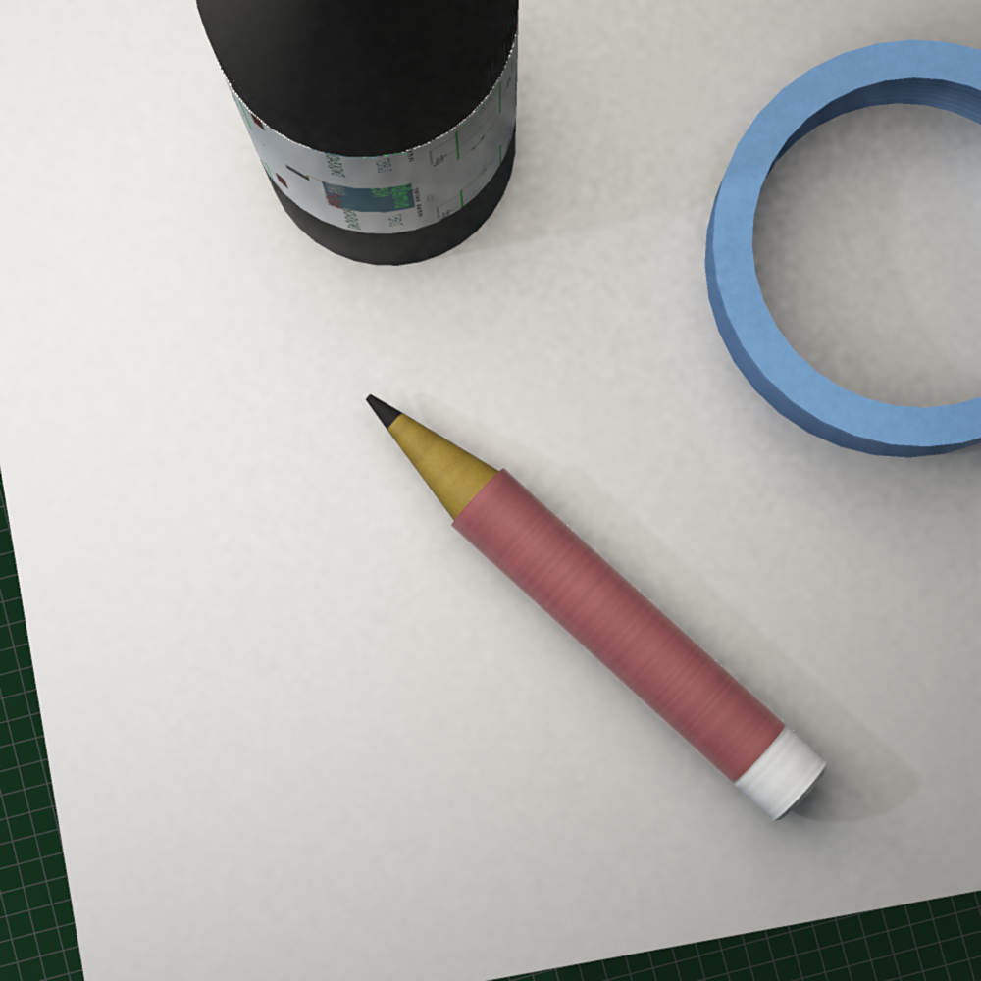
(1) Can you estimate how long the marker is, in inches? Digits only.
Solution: 5.3
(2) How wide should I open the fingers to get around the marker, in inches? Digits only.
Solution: 0.7
